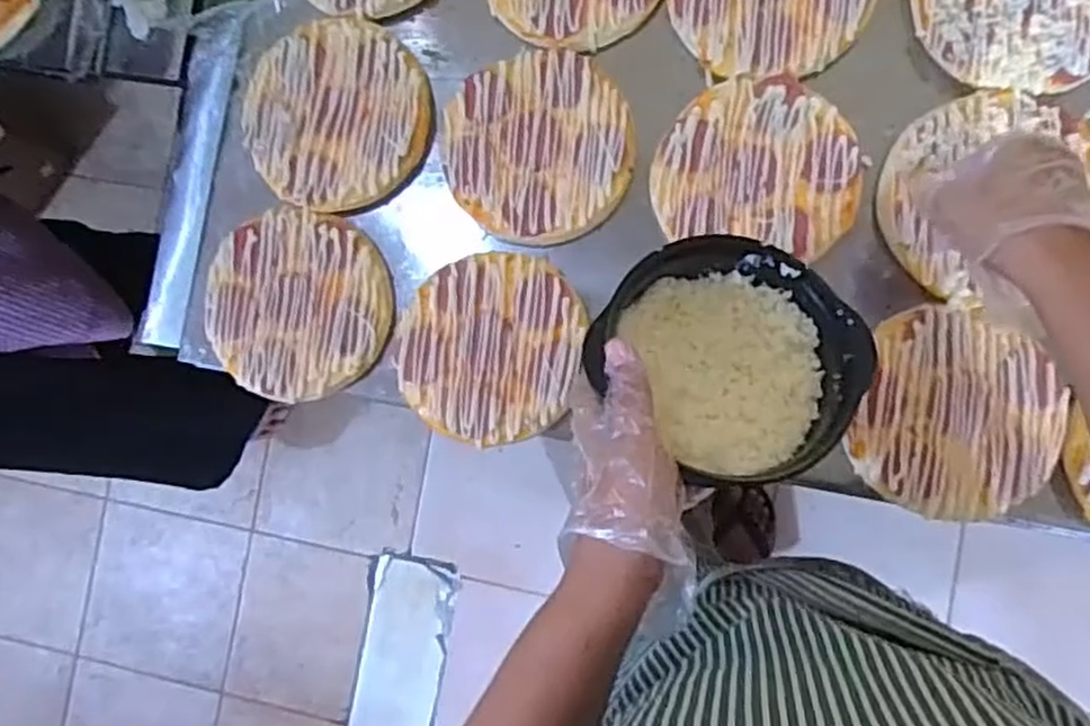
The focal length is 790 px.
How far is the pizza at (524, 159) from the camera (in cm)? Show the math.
Endpoints: (536, 48), (536, 246)
Actual size ≈ 15.4 cm
Size in the image = 246 − 48 = 198 px
Depth = focal length × actual size ÷ size in the image = 790 × 15.4 ÷ 198 = 61.4 cm
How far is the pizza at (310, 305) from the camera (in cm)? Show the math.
Endpoints: (297, 208), (297, 404)
Actual size ≈ 15.7 cm
Size in the image = 404 − 208 = 196 px
Depth = focal length × actual size ÷ size in the image = 790 × 15.7 ÷ 196 = 63.3 cm
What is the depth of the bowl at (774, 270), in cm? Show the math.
Endpoints: (633, 266), (827, 455)
Actual size ≈ 15.9 cm
Size in the image = √((827 − 633)² + (455 − 266)²) = 271 px
Depth = focal length × actual size ÷ size in the image = 790 × 15.9 ÷ 271 = 46.4 cm
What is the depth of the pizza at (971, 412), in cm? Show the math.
Endpoints: (849, 427), (1067, 425)
Actual size ≈ 15.4 cm
Size in the image = √((1067 − 849)² + (427 − 425)²) = 218 px
Depth = focal length × actual size ÷ size in the image = 790 × 15.4 ÷ 218 = 55.8 cm
